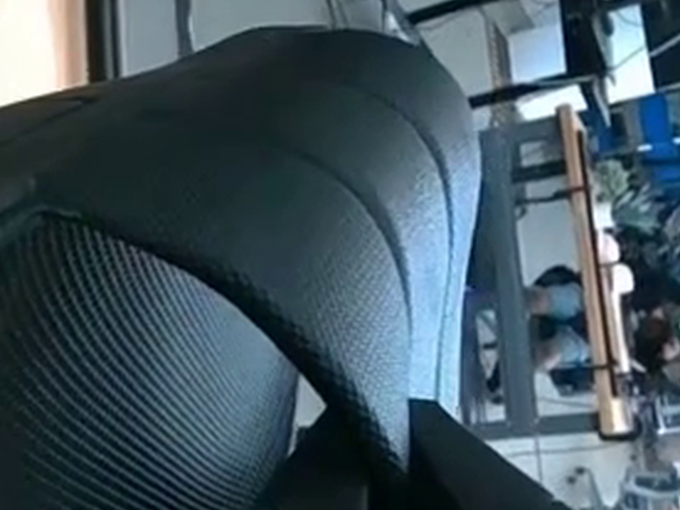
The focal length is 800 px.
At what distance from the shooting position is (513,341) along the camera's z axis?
3.08 m

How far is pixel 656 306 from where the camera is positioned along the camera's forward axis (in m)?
3.28

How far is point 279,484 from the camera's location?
7.8 cm

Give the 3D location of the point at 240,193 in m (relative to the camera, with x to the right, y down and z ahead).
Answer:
(-0.012, -0.007, 0.094)

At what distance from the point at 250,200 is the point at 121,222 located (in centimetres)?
1.5

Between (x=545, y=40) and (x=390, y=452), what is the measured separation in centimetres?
520.4

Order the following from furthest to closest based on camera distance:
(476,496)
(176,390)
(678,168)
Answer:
(678,168) → (176,390) → (476,496)

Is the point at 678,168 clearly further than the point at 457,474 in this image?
Yes

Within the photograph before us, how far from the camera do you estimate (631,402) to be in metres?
3.14

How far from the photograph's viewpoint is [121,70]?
62.3 centimetres

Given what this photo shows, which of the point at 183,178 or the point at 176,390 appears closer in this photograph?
the point at 183,178

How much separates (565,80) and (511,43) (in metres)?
1.82

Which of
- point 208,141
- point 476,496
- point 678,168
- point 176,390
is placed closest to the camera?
point 476,496

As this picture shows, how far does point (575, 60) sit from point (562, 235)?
731 millimetres

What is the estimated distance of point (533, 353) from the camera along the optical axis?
11.296ft

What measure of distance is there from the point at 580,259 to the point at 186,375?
3.10 meters

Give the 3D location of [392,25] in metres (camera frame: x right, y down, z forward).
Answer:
(0.231, -1.014, 3.628)

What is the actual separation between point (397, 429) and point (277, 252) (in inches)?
0.96

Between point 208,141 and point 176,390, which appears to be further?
point 176,390

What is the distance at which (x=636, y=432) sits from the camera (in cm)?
319.3

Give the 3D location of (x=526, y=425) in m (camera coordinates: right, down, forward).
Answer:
(0.732, 0.674, 3.152)

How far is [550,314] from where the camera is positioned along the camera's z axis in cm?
349.0

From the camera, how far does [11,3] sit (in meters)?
0.55
